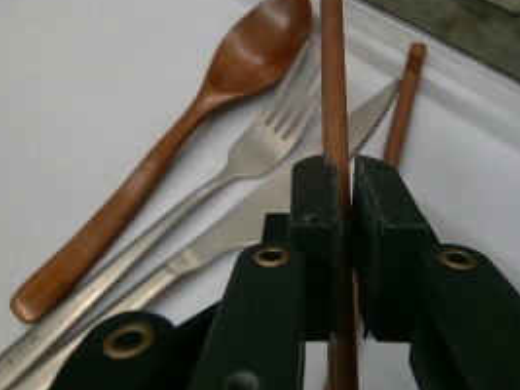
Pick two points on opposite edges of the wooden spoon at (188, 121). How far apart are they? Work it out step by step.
Actual size: about 17.7 cm
Opposite edges: (11, 301), (308, 0)
Apparent size = sqrt((308 - 11)^2 + (301 - 0)^2) = 423 px
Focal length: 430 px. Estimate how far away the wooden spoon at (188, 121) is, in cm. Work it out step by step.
Depth = focal length * actual size / apparent size = 430 * 17.7 / 423 = 18.0 cm
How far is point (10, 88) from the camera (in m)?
0.23
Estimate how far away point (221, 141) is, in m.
0.19
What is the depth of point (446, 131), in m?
0.18
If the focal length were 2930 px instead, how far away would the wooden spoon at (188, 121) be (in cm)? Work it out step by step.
Depth = focal length * actual size / apparent size = 2930 * 17.7 / 423 = 122.6 cm
